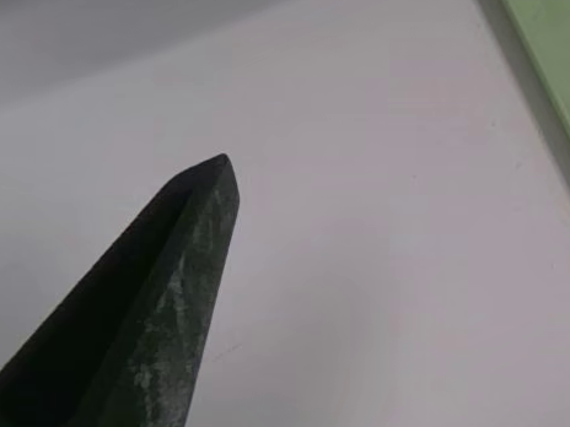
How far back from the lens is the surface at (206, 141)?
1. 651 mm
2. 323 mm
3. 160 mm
2
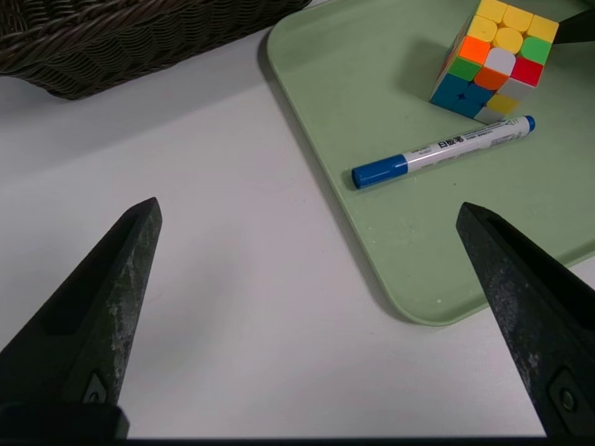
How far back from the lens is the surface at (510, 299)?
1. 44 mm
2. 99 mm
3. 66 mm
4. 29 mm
2
